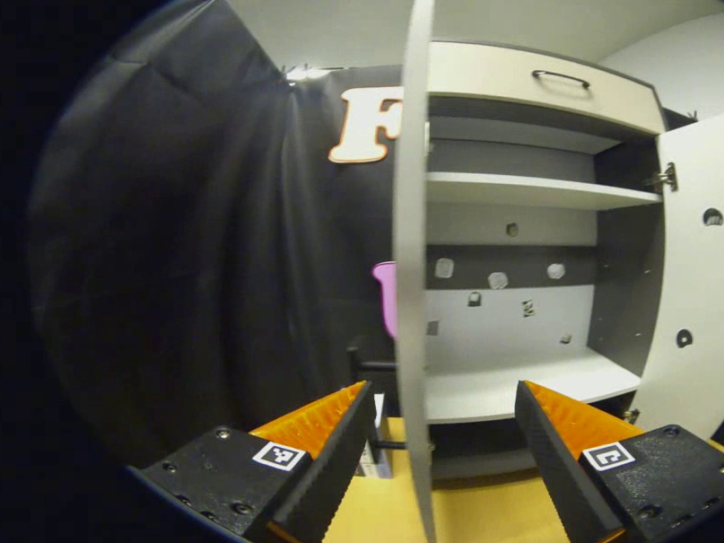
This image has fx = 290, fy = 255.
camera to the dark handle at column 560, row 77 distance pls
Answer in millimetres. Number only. 129
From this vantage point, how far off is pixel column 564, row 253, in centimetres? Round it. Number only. 24
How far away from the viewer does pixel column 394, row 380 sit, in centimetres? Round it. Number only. 37
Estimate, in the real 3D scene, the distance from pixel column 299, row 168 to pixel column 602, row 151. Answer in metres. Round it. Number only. 0.37
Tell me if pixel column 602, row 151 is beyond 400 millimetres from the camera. No.
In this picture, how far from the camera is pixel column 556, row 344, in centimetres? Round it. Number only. 25
